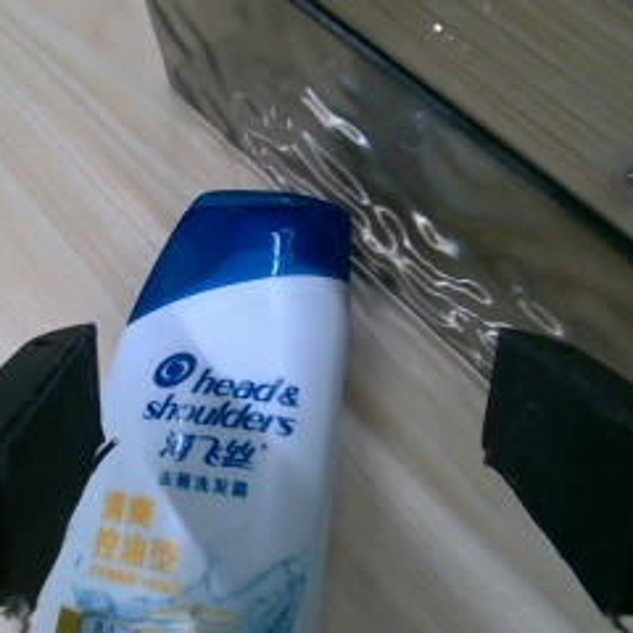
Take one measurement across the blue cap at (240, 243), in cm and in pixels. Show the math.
Physical span ≈ 4.8 cm
Edges: (159, 259), (348, 224)
Span in pixels = √((348 - 159)² + (259 - 224)²) = 192 px
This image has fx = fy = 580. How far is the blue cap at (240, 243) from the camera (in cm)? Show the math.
Depth = focal length · physical span / span in pixels = 580 · 4.8 / 192 = 14.5 cm
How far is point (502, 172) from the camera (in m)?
0.09
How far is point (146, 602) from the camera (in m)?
0.11
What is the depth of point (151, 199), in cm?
18.0
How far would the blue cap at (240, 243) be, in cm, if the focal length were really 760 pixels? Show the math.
Depth = focal length · physical span / span in pixels = 760 · 4.8 / 192 = 19.0 cm
